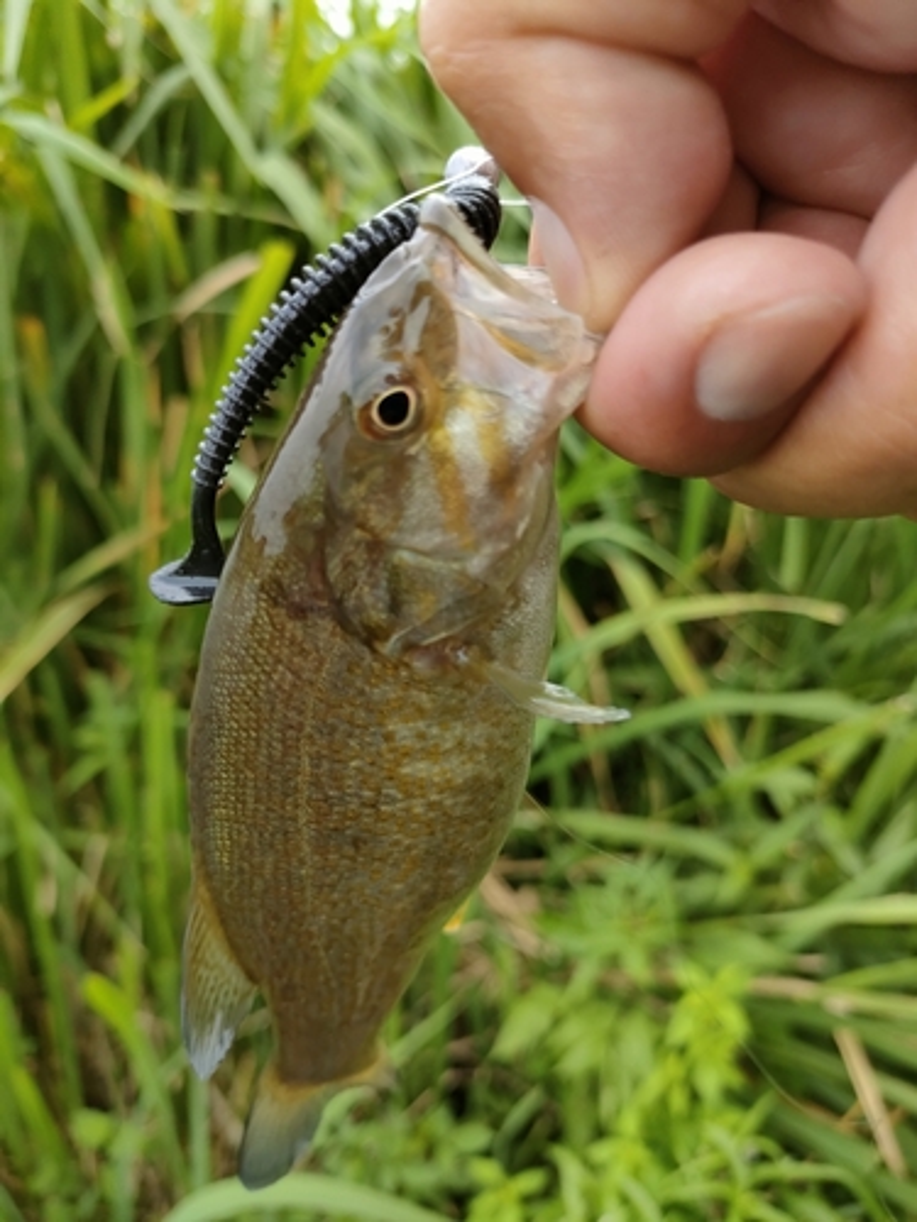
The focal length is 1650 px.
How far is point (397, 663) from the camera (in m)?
0.185
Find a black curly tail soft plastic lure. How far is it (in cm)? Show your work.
Position in the image: (292, 340)
Edge pixels: (150, 585), (463, 150)
Apparent size = √((463 - 150)² + (585 - 150)²) = 536 px
Physical size ≈ 5.6 cm
Depth = focal length · physical size / apparent size = 1650 · 5.6 / 536 = 17.2 cm
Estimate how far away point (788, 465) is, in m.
0.173
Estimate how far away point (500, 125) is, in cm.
16.8
